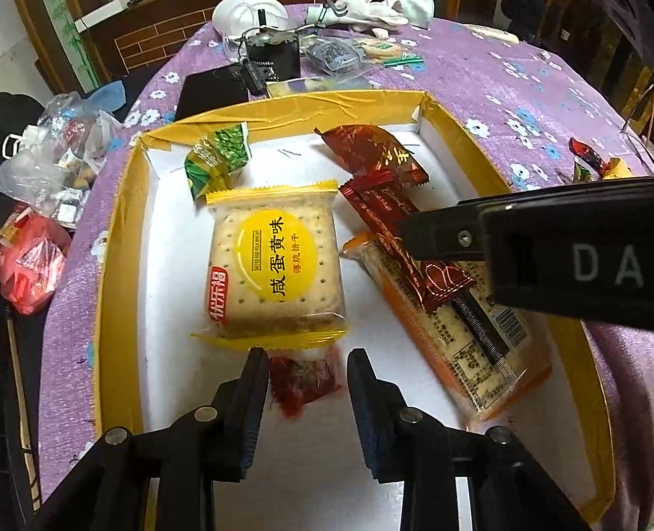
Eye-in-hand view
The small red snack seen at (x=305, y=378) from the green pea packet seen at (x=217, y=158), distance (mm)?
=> 141
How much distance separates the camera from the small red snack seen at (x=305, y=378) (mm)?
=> 142
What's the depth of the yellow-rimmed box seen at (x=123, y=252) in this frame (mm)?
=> 144
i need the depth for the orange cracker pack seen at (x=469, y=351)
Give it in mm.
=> 131
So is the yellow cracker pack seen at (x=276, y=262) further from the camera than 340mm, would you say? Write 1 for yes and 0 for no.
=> 0
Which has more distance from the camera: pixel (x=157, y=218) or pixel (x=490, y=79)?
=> pixel (x=490, y=79)
